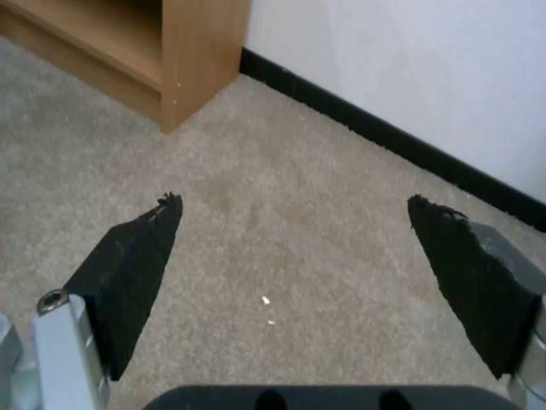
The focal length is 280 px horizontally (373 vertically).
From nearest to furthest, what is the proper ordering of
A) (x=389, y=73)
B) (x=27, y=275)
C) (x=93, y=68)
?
1. (x=27, y=275)
2. (x=93, y=68)
3. (x=389, y=73)

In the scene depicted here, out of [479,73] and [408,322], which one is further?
[479,73]

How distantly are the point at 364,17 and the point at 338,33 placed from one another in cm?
6.0

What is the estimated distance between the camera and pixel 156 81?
447 millimetres

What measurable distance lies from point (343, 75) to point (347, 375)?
0.520 meters

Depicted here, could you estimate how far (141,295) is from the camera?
89mm

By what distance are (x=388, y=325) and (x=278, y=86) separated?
0.508 meters

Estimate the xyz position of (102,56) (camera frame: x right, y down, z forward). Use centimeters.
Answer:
(-29.1, -18.8, 46.1)

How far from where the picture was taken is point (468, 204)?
2.081ft

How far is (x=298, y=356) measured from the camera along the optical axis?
0.307 m

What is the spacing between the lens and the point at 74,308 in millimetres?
66

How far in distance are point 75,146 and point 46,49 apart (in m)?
0.216

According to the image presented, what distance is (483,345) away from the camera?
81 mm

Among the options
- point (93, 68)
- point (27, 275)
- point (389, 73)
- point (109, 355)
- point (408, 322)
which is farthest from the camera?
point (389, 73)

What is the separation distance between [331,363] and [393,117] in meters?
0.507

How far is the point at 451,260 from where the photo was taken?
9.4 cm

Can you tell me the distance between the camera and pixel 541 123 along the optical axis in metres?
0.564

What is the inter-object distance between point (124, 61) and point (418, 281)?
1.810 feet

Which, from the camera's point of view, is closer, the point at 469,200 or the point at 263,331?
the point at 263,331

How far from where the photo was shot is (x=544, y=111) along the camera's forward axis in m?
0.555

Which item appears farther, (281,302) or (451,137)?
(451,137)

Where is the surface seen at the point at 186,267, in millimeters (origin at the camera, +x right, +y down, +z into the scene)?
(-107, 58, 336)

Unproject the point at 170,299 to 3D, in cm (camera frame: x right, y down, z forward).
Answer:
(-11.5, 7.9, 30.6)
